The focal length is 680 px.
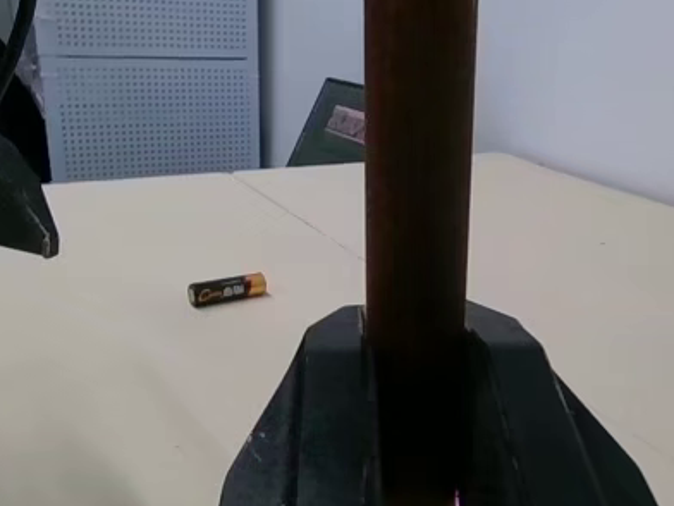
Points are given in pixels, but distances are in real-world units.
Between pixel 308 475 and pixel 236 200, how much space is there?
62.0 centimetres

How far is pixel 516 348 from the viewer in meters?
0.079

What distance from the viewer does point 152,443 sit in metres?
0.298

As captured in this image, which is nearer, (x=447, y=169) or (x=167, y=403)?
(x=447, y=169)

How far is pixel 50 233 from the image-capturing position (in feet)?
0.552

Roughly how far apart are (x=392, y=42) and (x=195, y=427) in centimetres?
26.7

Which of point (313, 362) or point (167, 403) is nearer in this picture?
point (313, 362)

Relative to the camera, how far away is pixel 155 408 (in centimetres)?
32.3

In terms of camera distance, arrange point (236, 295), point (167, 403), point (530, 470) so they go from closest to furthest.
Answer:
point (530, 470), point (167, 403), point (236, 295)

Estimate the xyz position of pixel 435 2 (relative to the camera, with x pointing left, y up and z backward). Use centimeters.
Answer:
(-1.0, 2.6, -7.1)

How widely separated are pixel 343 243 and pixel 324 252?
0.027m

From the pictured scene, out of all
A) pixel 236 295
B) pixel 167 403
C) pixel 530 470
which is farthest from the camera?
pixel 236 295

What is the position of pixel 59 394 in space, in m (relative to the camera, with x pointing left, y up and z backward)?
(0.135, -0.069, -0.328)

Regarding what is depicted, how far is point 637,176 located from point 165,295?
602 mm

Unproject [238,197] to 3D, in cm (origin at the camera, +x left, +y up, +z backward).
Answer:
(9.9, 5.6, -68.5)

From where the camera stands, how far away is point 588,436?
0.220 feet

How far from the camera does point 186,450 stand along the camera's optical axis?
29.4 centimetres

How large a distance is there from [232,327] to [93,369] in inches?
3.40

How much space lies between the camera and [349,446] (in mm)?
65

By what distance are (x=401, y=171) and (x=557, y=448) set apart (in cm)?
3.3

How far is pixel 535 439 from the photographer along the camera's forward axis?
65 millimetres

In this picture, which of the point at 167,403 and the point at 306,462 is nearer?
the point at 306,462

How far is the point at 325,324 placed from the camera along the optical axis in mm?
86
